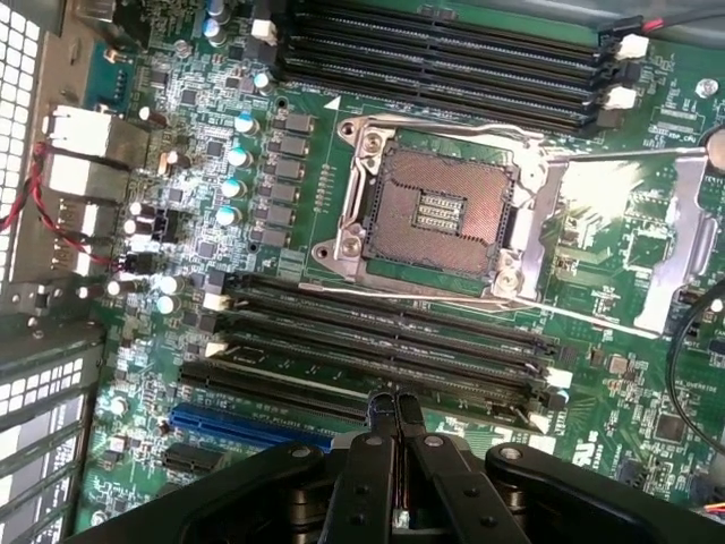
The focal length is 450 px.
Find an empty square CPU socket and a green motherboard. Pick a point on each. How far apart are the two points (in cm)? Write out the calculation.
Empty square CPU socket: pixel (436, 217), depth ≈ 19.7 cm
Green motherboard: pixel (634, 387), depth ≈ 19.4 cm
Offset in the image plane ≈ 11.5 cm
Depth offset = 19.7 - 19.4 = 0.3 cm
Straight-line distance = sqrt(offset in the image plane^2 + depth offset^2) = sqrt(11.5^2 + 0.3^2) = 11.5 cm
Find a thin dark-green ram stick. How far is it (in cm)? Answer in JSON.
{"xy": [307, 375], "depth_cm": 18.8}
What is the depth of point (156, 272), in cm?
20.8
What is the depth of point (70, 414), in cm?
20.1
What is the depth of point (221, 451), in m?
0.212
